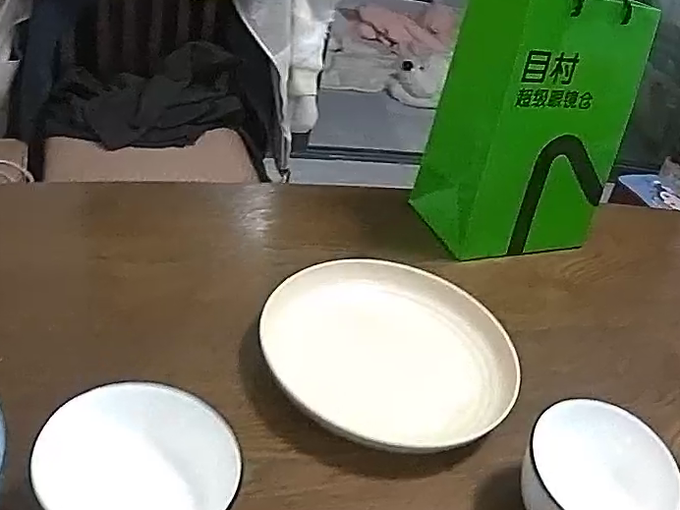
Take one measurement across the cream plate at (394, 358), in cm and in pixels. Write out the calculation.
True size ≈ 19.7 cm
Opposite edges: (264, 305), (512, 404)
Apparent size = √((512 − 264)² + (404 − 305)²) = 267 px
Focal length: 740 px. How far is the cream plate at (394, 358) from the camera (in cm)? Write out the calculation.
Distance from the camera = focal length × true size / apparent size = 740 × 19.7 / 267 = 54.6 cm
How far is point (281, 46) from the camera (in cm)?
129.8
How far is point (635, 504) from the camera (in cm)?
46.2
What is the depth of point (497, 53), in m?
0.57
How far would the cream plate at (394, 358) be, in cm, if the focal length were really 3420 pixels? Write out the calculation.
Distance from the camera = focal length × true size / apparent size = 3420 × 19.7 / 267 = 252.3 cm
